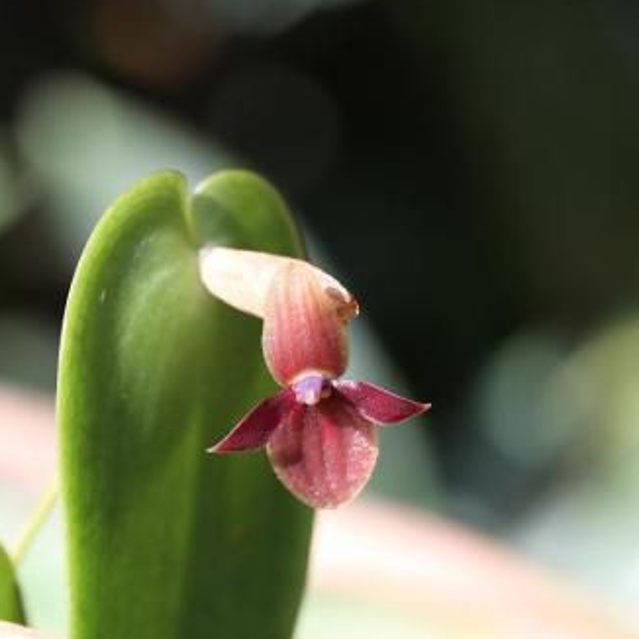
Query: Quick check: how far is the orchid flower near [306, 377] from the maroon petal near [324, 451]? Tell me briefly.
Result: Around 0.7 centimetres, point to point.
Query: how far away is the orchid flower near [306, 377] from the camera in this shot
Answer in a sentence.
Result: The orchid flower near [306, 377] sits about 22.4 centimetres away.
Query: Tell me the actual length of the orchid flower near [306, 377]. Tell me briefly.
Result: Approximately 1.9 centimetres.
